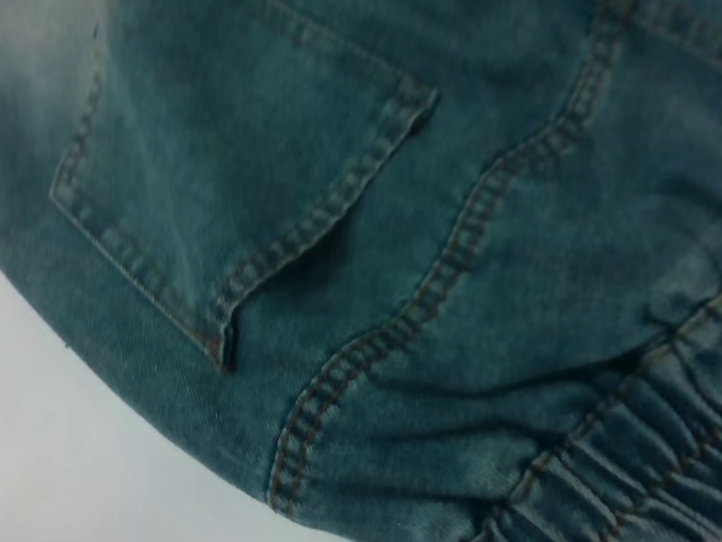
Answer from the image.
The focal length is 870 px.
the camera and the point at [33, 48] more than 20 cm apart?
yes
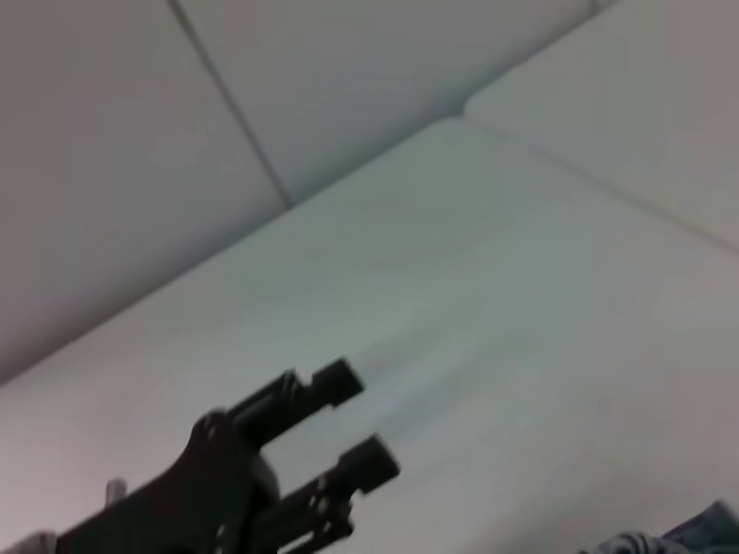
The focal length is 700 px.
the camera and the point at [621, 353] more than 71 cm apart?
no
